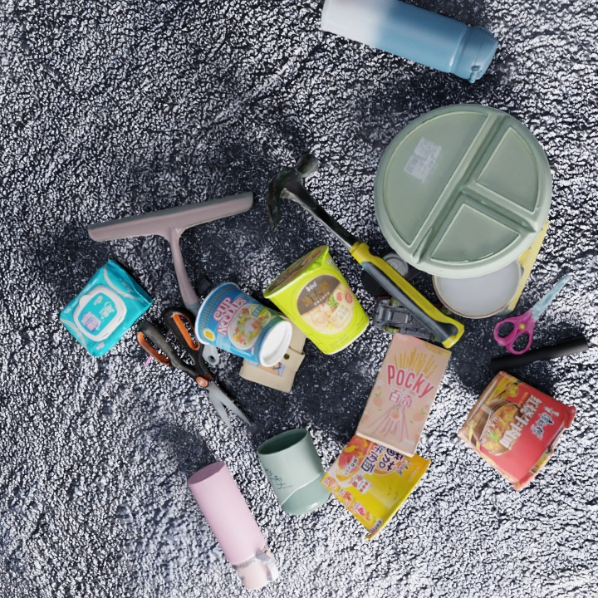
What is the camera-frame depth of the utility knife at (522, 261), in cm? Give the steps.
Opposite edges: (545, 222), (507, 314)
Actual span across the line of sight ≈ 13.5 cm
Apparent span = sqrt((545 - 507)^2 + (314 - 222)^2) = 100 px
Focal length ≈ 760 px
Depth = focal length * actual span / apparent span = 760 * 13.5 / 100 = 102.6 cm
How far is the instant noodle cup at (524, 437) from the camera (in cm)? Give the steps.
Opposite edges: (567, 405), (515, 489)
Actual span across the line of sight ≈ 13.4 cm
Apparent span = sqrt((567 - 515)^2 + (489 - 405)^2) = 99 px
Depth = focal length * actual span / apparent span = 760 * 13.4 / 99 = 102.9 cm
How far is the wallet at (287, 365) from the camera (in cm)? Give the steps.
Opposite edges: (295, 325), (270, 388)
Actual span across the line of sight ≈ 9.9 cm
Apparent span = sqrt((295 - 270)^2 + (388 - 325)^2) = 68 px
Depth = focal length * actual span / apparent span = 760 * 9.9 / 68 = 110.6 cm
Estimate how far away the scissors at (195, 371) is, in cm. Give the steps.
Opposite edges: (165, 311), (229, 426)
Actual span across the line of sight ≈ 19.6 cm
Apparent span = sqrt((229 - 165)^2 + (426 - 311)^2) = 132 px
Depth = focal length * actual span / apparent span = 760 * 19.6 / 132 = 112.8 cm
